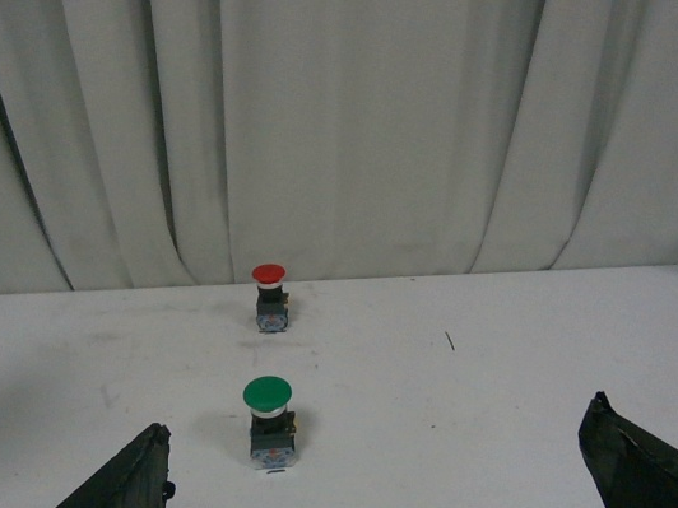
[request] Is the width of the green button located at (268, 394) above 2.3 inches? Yes or no?
[reply] no
[request] What's the z-distance of the green button located at (268, 394) from the camera? In inches, please.
[reply] 15.4
